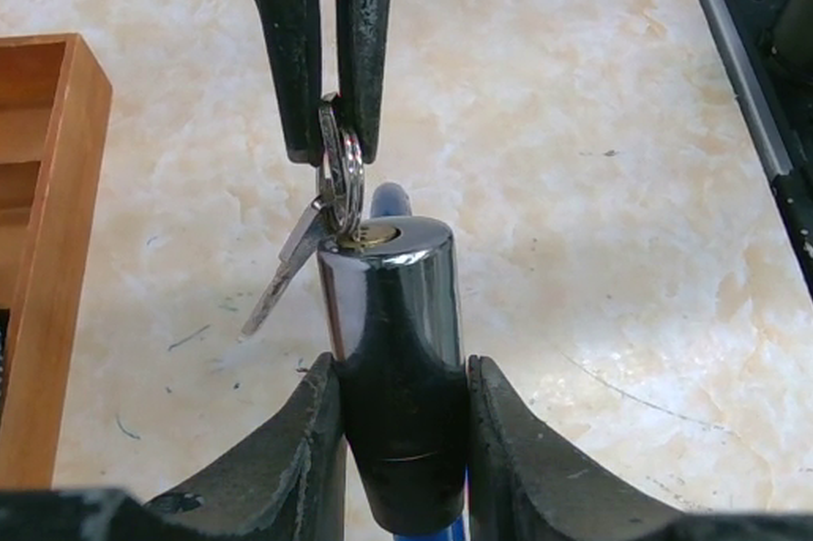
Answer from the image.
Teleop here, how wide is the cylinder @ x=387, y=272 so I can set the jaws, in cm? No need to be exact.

Roughly 2cm

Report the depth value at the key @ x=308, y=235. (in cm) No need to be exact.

Roughly 12cm

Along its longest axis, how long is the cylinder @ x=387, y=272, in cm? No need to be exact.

Roughly 6cm

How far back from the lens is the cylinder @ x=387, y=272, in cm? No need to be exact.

Roughly 11cm

